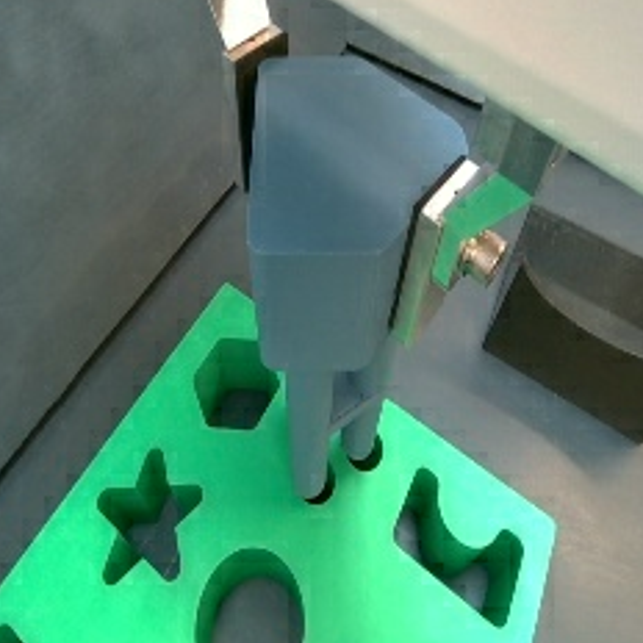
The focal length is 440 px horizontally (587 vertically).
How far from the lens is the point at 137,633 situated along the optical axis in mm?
207

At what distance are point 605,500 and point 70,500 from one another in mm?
343

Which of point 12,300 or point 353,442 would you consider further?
point 12,300

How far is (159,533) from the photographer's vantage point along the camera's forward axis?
0.886 feet

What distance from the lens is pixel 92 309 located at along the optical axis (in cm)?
32.6

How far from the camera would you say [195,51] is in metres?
0.39

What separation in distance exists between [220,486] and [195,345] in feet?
0.25

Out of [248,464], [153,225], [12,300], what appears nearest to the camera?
[248,464]

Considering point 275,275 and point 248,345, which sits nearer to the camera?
point 275,275

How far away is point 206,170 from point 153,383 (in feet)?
0.63

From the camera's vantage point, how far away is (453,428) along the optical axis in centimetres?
32.3

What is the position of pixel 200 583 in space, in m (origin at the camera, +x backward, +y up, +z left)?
(-0.218, -0.101, 0.062)

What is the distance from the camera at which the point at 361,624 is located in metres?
0.21

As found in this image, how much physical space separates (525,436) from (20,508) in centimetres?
35.3

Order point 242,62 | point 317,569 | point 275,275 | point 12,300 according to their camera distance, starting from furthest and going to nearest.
point 12,300, point 317,569, point 242,62, point 275,275

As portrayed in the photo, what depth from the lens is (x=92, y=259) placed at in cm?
32.7

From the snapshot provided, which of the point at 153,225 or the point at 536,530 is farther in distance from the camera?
the point at 153,225

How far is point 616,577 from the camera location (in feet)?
0.93

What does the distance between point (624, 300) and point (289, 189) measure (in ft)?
1.15

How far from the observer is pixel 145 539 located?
0.879 feet

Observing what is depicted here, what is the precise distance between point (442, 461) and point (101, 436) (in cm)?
23.3

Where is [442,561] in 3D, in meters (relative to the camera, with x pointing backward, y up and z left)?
(-0.262, -0.108, -0.072)

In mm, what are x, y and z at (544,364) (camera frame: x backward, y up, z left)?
(-330, -24, -167)
